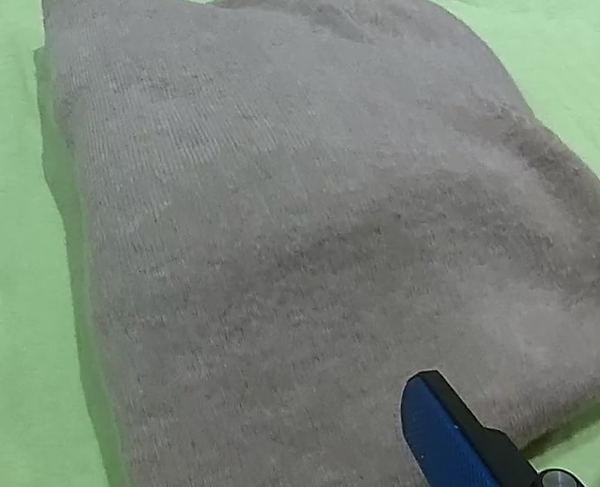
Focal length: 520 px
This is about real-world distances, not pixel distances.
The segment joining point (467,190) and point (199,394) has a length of 13.0 cm.
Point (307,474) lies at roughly 15.2 cm from the camera.
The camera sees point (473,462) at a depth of 8.7 cm.
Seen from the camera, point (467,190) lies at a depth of 20.5 cm.
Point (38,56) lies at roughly 30.3 cm from the camera.
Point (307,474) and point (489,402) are 6.8 cm apart.
